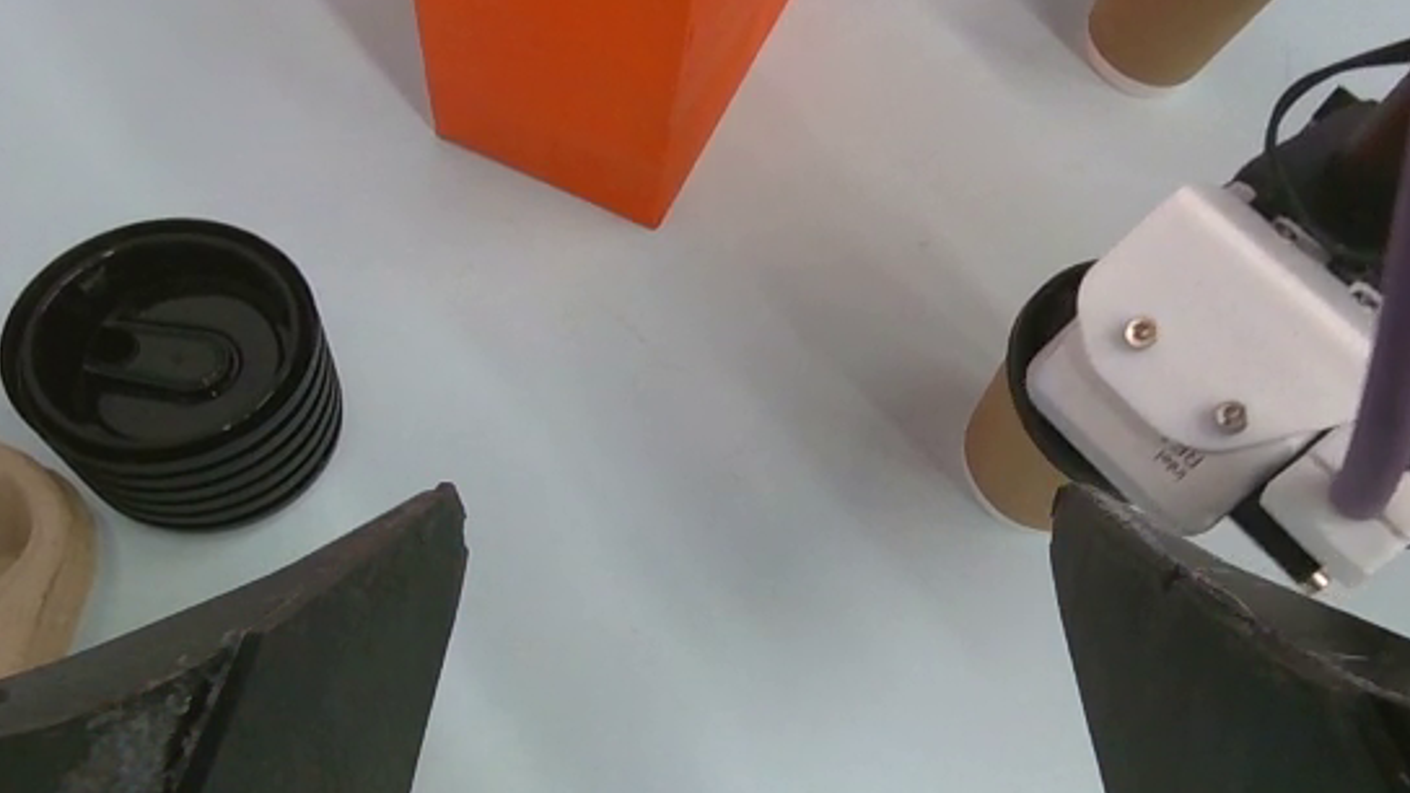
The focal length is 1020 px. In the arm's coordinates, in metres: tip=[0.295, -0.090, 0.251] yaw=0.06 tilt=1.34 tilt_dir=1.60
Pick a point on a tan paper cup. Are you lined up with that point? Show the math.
Tan paper cup: pixel (1162, 14)
Spot straight below the gripper: (664, 741)
Error right in the image ≈ 0.223 m
Error up in the image ≈ 0.329 m
Image right, in the arm's axes = (cos(yaw), sin(yaw)) = (cos(0.06), sin(0.06)) = (0.998, 0.060)
Image up, in the arm's axes = (-sin(yaw), cos(yaw)) = (-0.060, 0.998)
Move = error right × image right + error up × image up = 0.223 × (0.998, 0.060) + 0.329 × (-0.060, 0.998) = (0.203, 0.342) m
Goal = tip + move = (0.295, -0.090) + (0.203, 0.342) = (0.498, 0.252) m
Length of the move = √(0.203² + 0.342²) = 0.398 m
Lined up (within 0.02 m)? 0.398 ≥ 0.02, so no
